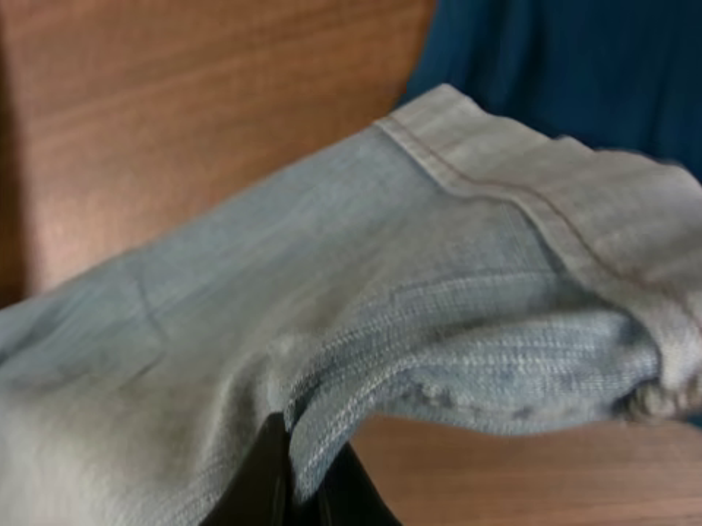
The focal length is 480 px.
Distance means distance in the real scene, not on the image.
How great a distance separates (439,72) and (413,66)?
1.4cm

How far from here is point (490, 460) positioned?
0.806ft

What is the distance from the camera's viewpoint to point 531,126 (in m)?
0.24

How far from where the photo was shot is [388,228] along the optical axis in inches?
8.98

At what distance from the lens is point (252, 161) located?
0.26 m

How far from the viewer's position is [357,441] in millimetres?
253

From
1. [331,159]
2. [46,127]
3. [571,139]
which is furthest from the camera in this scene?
[46,127]

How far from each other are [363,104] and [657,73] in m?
0.14

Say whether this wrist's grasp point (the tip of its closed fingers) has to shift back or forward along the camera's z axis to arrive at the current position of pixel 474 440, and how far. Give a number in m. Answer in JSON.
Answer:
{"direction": "forward", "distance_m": 0.151}

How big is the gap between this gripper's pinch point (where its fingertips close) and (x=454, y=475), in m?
0.18

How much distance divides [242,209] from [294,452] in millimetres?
199

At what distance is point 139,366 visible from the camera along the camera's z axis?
0.26 m

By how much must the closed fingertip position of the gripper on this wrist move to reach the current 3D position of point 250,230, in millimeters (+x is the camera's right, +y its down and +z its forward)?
(-46, -52, 159)

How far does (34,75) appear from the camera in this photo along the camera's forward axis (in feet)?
0.90

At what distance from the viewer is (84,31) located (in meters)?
0.27

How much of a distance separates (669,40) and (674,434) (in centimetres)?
18.2

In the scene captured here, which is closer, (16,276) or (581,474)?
(581,474)

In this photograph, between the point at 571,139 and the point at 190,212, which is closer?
the point at 571,139

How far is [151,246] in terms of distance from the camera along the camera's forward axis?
26.4cm

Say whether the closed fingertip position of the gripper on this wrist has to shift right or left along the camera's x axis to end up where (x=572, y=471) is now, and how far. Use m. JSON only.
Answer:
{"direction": "right", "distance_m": 0.117}

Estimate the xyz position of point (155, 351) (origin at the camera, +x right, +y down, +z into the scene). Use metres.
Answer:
(-0.112, 0.051, 0.263)

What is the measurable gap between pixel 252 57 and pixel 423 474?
0.793 feet

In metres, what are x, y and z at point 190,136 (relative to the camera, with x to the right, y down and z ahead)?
(-0.091, -0.072, 0.262)

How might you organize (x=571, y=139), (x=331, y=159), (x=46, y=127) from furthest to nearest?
(x=46, y=127) > (x=331, y=159) > (x=571, y=139)

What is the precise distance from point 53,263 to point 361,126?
0.20 meters

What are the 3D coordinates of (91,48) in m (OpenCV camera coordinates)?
(-0.155, -0.129, 0.269)

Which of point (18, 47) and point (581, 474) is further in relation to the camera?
point (18, 47)
